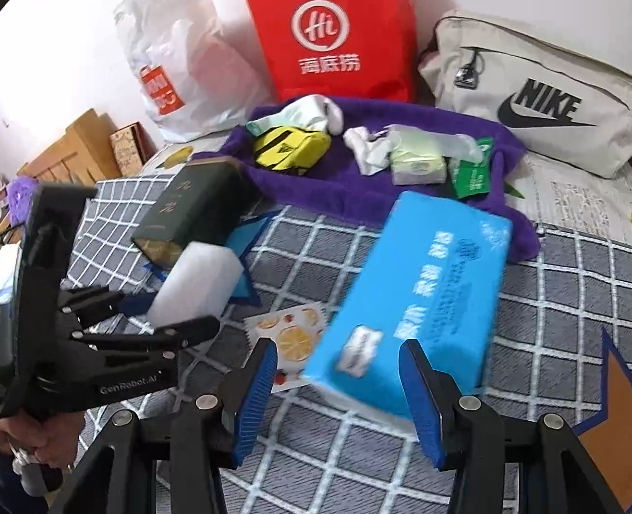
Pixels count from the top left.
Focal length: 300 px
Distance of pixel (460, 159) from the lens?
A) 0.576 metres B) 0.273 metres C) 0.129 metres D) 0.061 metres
B
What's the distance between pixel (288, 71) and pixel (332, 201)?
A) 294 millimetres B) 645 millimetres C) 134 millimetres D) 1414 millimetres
A
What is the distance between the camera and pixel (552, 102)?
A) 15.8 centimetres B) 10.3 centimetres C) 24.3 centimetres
C
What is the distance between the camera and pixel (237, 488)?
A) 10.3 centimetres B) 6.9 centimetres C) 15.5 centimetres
C
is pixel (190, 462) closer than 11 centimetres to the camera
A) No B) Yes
B
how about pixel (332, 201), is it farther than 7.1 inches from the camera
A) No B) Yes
B
